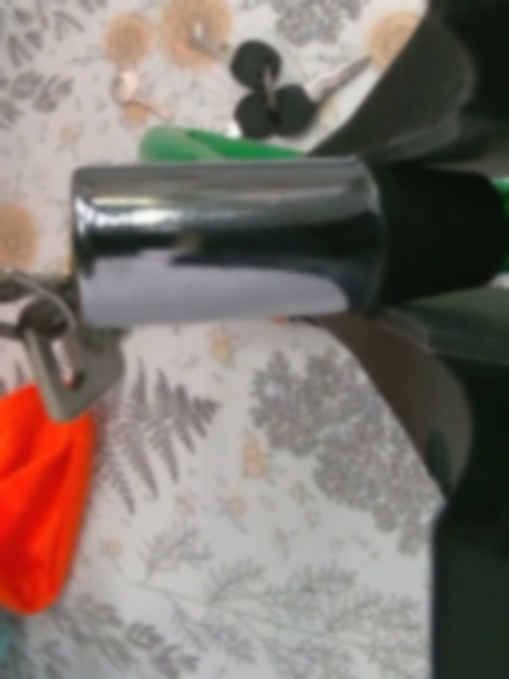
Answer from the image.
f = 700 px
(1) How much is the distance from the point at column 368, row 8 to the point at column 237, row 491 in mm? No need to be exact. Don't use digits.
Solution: two hundred forty-four millimetres
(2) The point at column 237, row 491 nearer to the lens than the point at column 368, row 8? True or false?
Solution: false
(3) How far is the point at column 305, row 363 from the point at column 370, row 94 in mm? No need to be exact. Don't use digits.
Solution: two hundred fifty-two millimetres
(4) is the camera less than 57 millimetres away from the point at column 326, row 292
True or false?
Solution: false
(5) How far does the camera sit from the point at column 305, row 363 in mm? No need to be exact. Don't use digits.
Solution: three hundred forty-two millimetres
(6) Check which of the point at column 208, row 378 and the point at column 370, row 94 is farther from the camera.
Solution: the point at column 208, row 378
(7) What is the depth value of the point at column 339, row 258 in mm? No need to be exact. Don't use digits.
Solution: ninety millimetres
